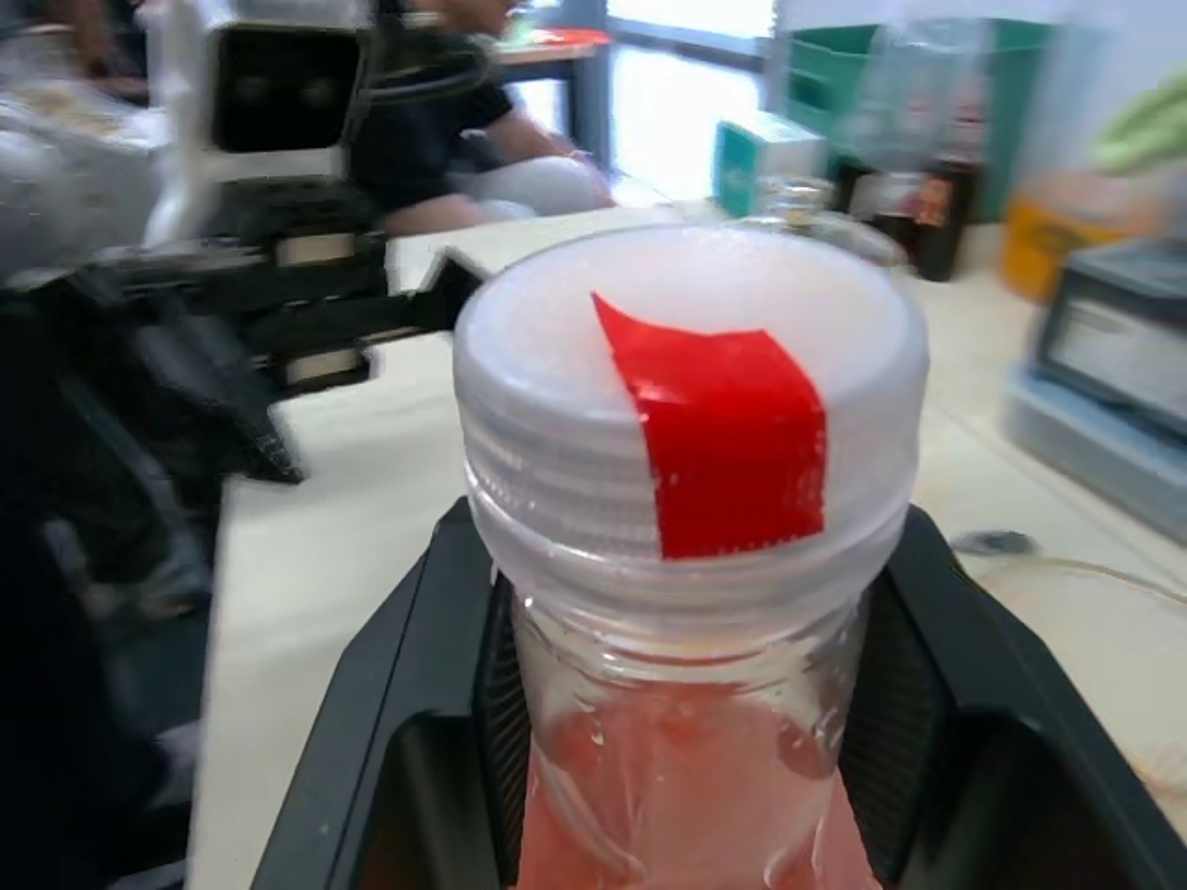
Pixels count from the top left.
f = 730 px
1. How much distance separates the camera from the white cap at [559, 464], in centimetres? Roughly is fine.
~6 centimetres
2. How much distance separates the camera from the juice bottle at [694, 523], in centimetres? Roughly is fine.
~5 centimetres
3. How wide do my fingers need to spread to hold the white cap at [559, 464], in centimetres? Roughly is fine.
~4 centimetres
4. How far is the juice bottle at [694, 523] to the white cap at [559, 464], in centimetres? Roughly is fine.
~1 centimetre
